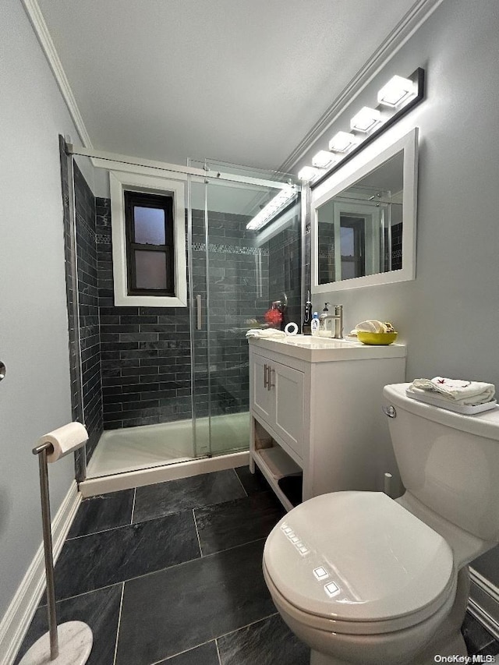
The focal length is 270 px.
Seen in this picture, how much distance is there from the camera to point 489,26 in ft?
3.10

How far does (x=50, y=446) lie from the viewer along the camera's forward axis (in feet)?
2.77

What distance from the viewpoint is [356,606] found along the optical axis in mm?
590

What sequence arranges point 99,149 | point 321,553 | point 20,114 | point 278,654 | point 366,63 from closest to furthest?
1. point 321,553
2. point 278,654
3. point 20,114
4. point 366,63
5. point 99,149

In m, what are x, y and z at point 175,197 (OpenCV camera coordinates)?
(-0.72, -1.31, 2.62)

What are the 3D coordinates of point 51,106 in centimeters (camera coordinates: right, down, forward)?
(-106, -121, 145)

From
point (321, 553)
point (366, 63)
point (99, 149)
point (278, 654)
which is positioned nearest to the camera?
point (321, 553)

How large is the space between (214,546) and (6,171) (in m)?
1.81

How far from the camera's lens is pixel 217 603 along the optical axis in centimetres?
104

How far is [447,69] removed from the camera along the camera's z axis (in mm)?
1092

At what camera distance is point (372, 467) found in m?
1.27

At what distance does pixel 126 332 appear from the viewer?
8.70ft

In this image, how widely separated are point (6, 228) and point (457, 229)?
5.65 ft

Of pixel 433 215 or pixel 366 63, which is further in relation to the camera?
pixel 366 63

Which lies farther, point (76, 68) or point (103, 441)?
point (103, 441)

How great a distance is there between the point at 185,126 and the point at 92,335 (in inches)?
69.8

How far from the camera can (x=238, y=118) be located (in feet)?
6.06

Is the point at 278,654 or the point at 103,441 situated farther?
the point at 103,441

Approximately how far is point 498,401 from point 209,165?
2119 mm

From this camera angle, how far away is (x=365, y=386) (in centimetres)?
123

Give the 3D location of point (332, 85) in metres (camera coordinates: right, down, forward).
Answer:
(0.49, -1.45, 1.58)

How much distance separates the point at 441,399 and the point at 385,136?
136 cm

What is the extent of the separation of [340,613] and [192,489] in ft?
4.44
